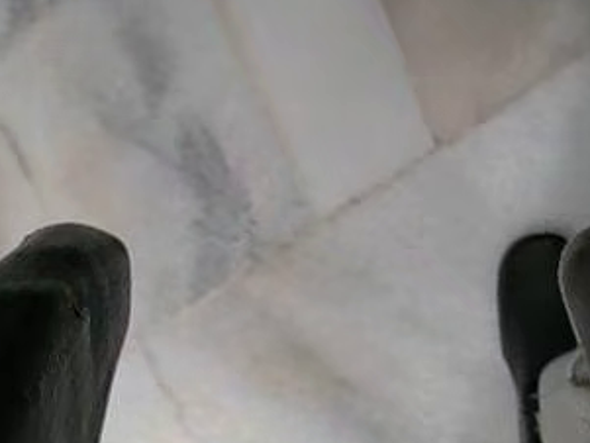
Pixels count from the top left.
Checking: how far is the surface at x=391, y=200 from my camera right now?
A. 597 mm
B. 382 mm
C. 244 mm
A
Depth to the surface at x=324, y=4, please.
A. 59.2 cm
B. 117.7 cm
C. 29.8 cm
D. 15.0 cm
A
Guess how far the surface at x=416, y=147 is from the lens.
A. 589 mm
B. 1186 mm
A
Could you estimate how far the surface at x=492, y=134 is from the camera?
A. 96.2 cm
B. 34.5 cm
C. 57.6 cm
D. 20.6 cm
C
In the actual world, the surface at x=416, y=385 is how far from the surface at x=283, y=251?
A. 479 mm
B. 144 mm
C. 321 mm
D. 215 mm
B
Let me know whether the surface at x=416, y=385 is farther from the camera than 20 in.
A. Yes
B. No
A
